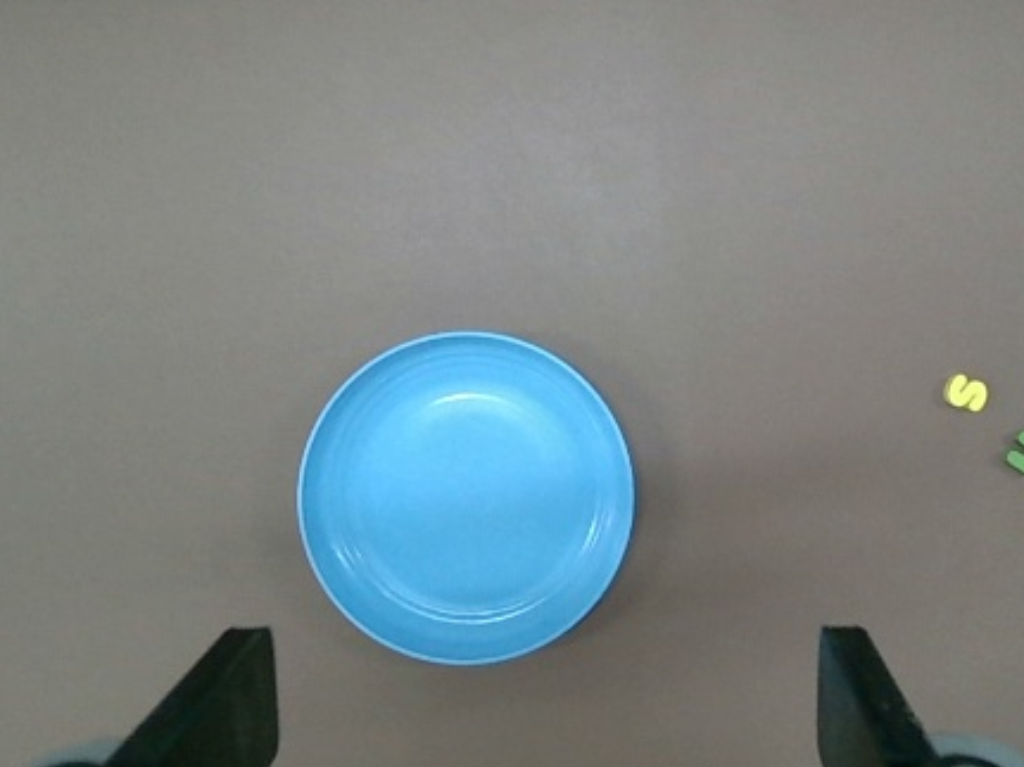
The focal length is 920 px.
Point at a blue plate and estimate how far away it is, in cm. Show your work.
Position in the image: (466, 471)
Endpoints: (300, 498), (633, 498)
Span in pixels = 633 - 300 = 333 px
Actual span ≈ 19.7 cm
Depth = focal length × actual span / span in pixels = 920 × 19.7 / 333 = 54.4 cm
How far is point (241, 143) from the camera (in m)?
0.567
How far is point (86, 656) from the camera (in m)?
0.561
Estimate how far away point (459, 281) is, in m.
0.571
